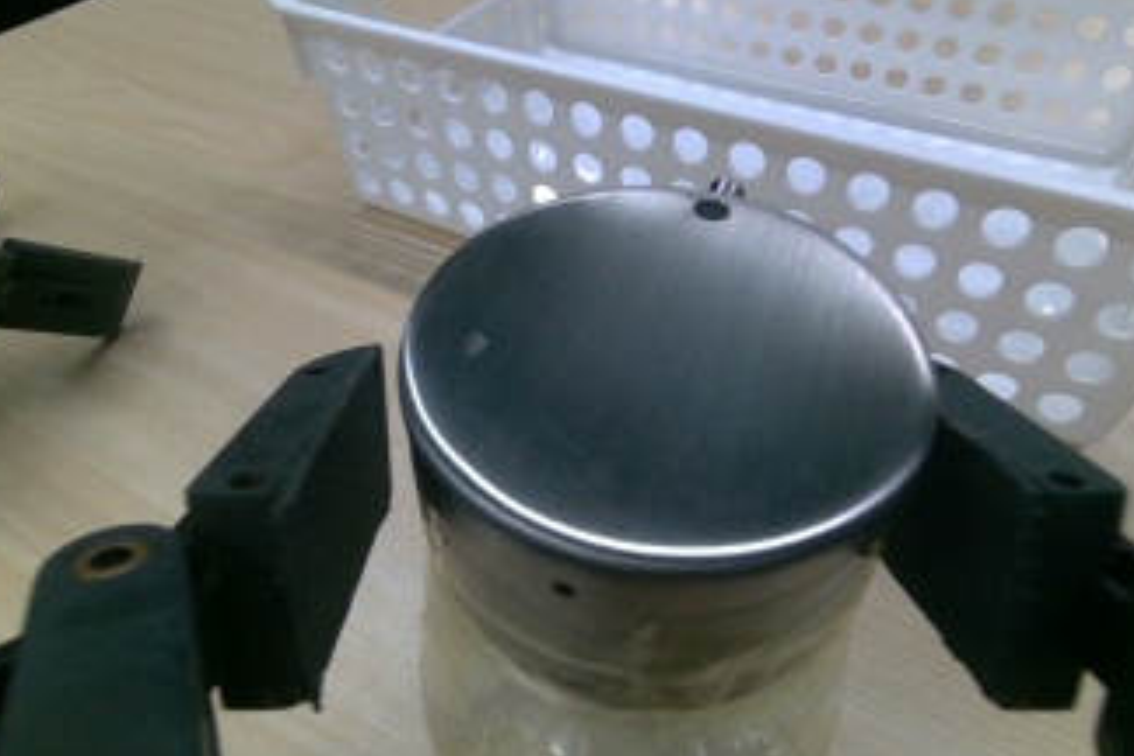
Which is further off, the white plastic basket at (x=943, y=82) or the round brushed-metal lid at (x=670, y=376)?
white plastic basket
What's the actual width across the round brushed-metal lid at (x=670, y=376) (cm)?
4.3
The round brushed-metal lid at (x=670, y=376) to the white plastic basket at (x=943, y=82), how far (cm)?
28.9
